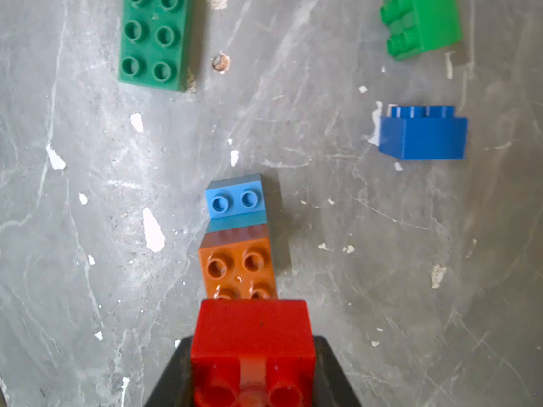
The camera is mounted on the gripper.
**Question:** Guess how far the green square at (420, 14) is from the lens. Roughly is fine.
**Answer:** 15 centimetres

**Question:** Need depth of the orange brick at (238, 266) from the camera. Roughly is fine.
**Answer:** 14 centimetres

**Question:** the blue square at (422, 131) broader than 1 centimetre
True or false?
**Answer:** true

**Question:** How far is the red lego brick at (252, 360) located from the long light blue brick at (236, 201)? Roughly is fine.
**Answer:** 10 centimetres

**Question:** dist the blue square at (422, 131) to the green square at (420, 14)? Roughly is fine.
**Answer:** 5 centimetres

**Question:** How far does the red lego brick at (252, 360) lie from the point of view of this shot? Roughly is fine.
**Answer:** 8 centimetres

